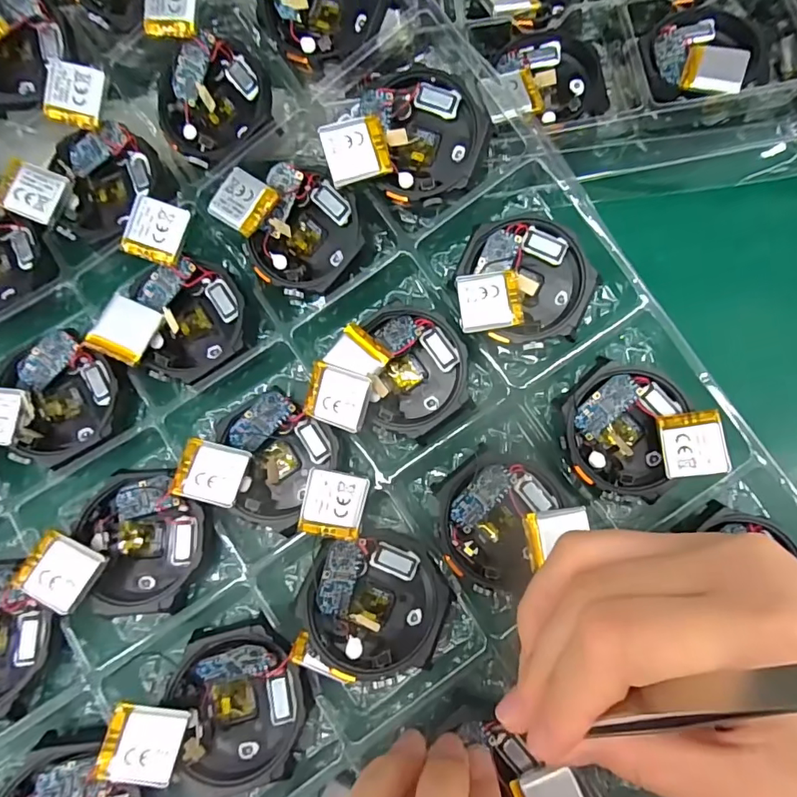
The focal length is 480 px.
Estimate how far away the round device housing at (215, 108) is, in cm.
20.1
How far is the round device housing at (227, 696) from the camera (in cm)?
17.0
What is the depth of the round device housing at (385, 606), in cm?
17.3
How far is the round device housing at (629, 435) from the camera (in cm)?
18.6
